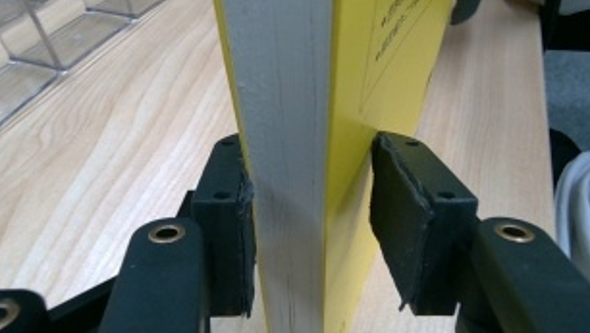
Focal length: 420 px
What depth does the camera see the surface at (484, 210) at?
Roughly 8.1 inches.
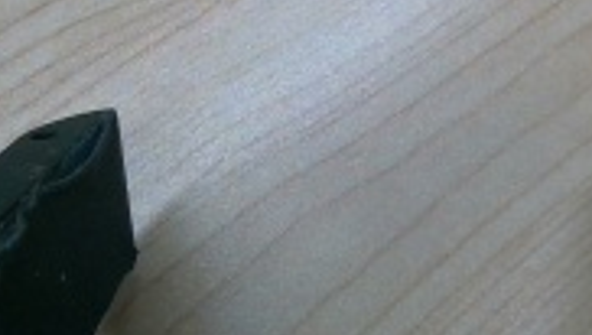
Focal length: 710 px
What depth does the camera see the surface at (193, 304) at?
Roughly 4.0 inches.
